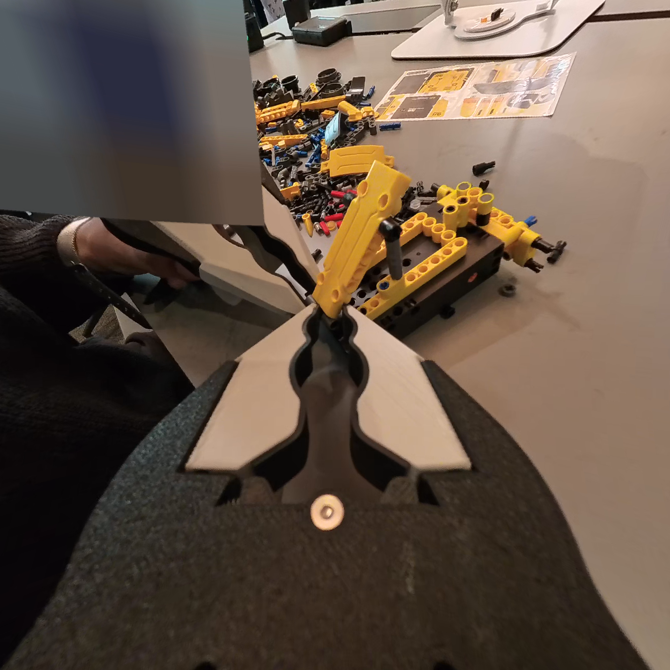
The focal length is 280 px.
**What's the length of the vector from the long yellow panel seen at (359, 246) to the printed sheet seen at (478, 90)?
a. 13 in
b. 25 in
c. 7 in**
a

**Find the depth of the black-and-yellow brick model seen at (453, 268).
a. 6 in
b. 10 in
c. 27 in
d. 16 in**
a

**The printed sheet seen at (478, 90) or the long yellow panel seen at (359, 246): which one is farther away from the camera?
a. the long yellow panel
b. the printed sheet**
b

**what is distance of the surface at (475, 105) to the camera
a. 12 in
b. 5 in
c. 8 in**
a

**When you look at this picture and think about how far things are from the camera, which would you say is nearer, the surface at (476, 198) or the surface at (355, 377)?
a. the surface at (476, 198)
b. the surface at (355, 377)**
b

**camera to the surface at (343, 364) distance pls
a. 2 in
b. 3 in
c. 7 in**
c

**how about the surface at (376, 296), is it farther than 3 in from the camera
a. Yes
b. No**
a

**please estimate depth for the surface at (300, 91)
a. 40 in
b. 26 in
c. 17 in**
c

